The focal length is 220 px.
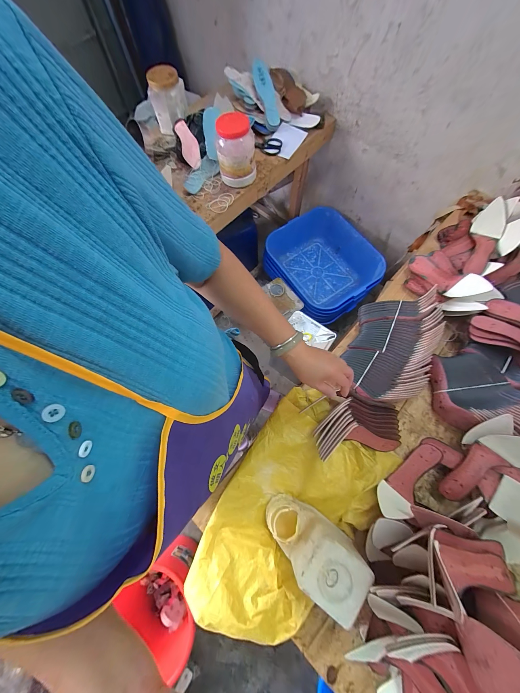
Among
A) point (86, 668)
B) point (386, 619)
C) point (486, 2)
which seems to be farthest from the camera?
point (486, 2)

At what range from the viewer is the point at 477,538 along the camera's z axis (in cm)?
41.2

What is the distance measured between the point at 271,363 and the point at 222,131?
1.047 meters

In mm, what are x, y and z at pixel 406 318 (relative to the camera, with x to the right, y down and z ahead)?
(414, -78, 634)

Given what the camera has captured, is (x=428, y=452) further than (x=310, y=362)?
Yes

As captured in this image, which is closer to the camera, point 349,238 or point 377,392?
point 377,392

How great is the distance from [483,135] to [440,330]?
2.386 ft

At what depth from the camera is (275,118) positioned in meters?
0.996

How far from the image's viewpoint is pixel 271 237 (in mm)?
1289

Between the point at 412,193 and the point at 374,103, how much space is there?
38.9cm

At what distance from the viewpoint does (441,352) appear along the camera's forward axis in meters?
0.687

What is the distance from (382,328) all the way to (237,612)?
735 mm

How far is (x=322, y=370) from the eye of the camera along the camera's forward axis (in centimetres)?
40.5

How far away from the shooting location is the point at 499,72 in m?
0.656

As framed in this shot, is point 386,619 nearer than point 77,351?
No

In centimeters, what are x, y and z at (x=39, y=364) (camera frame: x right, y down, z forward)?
(-12.3, 1.0, 12.5)

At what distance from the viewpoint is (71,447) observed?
0.456 ft

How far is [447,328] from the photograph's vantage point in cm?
72.1

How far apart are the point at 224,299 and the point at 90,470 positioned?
11.17 inches

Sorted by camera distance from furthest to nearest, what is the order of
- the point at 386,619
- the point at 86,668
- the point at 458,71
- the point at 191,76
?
the point at 191,76 > the point at 458,71 > the point at 386,619 > the point at 86,668

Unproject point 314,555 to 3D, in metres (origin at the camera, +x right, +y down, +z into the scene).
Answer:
(0.104, 0.397, 0.427)

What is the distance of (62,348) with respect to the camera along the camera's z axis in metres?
0.129

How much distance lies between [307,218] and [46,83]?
59.21 inches
